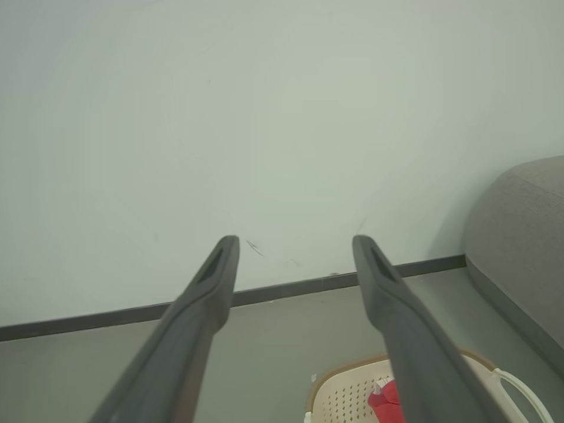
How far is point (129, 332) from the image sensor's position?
25.87 inches

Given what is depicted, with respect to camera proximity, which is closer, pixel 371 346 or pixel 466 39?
pixel 466 39

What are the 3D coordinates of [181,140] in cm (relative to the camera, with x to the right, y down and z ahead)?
(-18.1, -12.8, 52.6)

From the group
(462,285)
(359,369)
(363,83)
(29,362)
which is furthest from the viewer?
(462,285)

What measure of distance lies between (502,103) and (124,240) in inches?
32.69

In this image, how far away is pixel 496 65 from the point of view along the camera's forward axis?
50.8 cm

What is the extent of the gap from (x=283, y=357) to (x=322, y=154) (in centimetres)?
41.6

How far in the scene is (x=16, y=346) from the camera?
635 mm

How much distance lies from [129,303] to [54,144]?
1.270 ft

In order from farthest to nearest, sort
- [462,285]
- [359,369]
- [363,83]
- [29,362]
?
[462,285] → [29,362] → [363,83] → [359,369]

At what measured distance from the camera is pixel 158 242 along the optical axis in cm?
62.8

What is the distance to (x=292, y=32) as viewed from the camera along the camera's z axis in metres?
0.457

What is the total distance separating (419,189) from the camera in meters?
0.634

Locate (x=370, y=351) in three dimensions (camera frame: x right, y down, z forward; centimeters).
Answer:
(18.1, 28.6, 58.3)

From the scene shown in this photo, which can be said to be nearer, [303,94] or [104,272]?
[303,94]

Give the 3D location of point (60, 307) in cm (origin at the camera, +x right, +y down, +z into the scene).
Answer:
(-51.0, 22.1, 68.3)

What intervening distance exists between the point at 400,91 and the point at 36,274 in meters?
0.836

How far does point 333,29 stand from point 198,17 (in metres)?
0.215

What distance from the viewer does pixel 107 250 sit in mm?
624

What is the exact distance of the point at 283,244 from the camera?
67.1cm

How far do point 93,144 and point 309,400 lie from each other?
531 mm

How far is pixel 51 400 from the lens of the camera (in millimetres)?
534

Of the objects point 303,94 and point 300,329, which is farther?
point 300,329
